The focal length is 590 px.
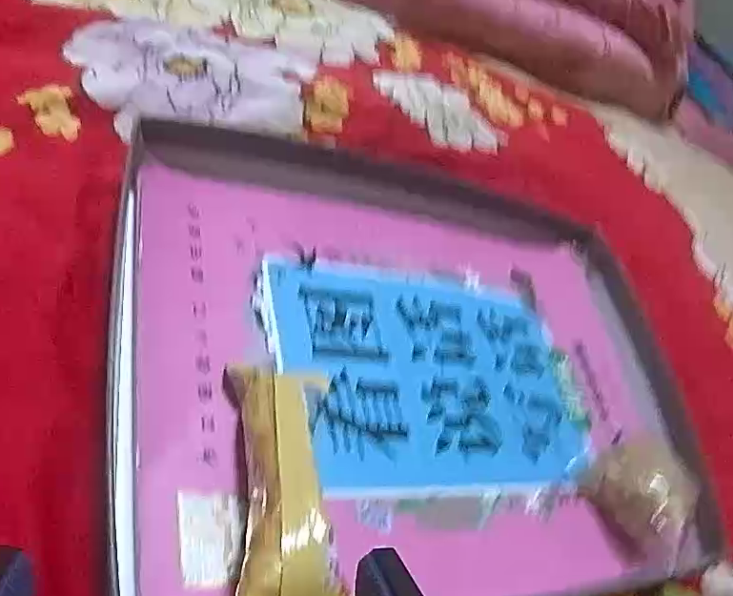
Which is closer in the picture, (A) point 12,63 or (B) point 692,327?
(A) point 12,63

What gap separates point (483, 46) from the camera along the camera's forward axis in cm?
69.2

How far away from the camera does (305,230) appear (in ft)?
0.956

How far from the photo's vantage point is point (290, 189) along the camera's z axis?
0.305 metres

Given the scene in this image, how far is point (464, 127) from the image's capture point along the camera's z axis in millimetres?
417

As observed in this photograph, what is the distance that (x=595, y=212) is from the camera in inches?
17.57

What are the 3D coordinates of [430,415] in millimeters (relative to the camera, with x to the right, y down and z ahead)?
(28, 49, 249)

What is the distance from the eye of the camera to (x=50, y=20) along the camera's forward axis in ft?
1.046

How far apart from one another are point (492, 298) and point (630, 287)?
0.111 metres

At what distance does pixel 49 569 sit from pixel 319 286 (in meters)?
0.170

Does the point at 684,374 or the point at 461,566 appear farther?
the point at 684,374

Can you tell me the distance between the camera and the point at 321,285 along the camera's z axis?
272 mm

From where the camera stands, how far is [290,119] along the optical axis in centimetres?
34.4

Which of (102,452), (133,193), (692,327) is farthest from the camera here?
(692,327)

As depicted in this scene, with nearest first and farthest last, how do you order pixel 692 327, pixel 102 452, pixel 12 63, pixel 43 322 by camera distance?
pixel 102 452 < pixel 43 322 < pixel 12 63 < pixel 692 327

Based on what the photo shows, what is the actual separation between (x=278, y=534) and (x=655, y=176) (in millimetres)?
605

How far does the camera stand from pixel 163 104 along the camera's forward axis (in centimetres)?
31.0

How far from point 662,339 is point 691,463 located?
12.0cm

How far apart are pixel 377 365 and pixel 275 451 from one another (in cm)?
9.4

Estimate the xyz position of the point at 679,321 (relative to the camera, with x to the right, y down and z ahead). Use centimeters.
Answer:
(25.1, 0.7, 42.1)

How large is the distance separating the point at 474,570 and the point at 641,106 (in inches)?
39.45

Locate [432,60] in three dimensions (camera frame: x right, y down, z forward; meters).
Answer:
(0.068, -0.210, 0.495)

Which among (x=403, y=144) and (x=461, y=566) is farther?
(x=403, y=144)
